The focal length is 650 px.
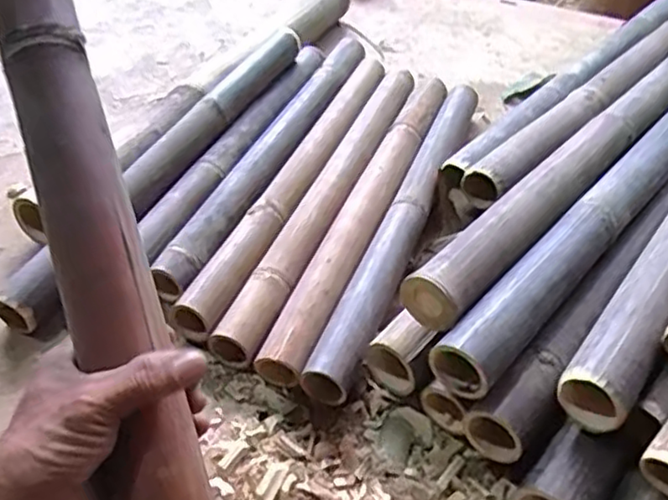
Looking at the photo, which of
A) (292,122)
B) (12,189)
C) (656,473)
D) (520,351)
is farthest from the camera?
(292,122)

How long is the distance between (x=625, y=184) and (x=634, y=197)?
0.019 metres

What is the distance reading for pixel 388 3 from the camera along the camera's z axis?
1.453 m

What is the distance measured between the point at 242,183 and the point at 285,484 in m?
0.417

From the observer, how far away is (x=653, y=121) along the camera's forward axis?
0.939m

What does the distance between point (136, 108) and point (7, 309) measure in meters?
0.443

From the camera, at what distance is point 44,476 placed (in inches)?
13.02

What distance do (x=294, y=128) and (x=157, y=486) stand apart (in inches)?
27.77

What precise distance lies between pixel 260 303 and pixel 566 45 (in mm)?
979

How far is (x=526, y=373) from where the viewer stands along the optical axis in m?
0.623

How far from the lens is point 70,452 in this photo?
34.0 centimetres

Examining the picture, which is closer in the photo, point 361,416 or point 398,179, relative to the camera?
point 361,416

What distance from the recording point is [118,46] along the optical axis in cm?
121.7

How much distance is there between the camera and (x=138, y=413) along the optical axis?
1.194 ft

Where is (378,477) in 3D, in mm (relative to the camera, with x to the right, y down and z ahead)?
(44, 224, 641)

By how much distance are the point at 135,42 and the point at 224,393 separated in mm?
807

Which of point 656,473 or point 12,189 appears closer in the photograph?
point 656,473

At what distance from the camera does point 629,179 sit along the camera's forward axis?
2.641 ft

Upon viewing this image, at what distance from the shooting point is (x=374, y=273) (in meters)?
0.770

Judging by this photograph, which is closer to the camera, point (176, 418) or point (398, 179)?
point (176, 418)

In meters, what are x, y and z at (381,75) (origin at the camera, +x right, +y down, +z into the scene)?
(0.083, -0.303, 1.135)

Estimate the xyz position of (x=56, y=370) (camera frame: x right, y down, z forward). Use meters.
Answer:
(-0.163, 0.071, 0.382)

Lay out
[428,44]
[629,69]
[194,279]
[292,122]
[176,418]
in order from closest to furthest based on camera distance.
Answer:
1. [176,418]
2. [194,279]
3. [292,122]
4. [629,69]
5. [428,44]
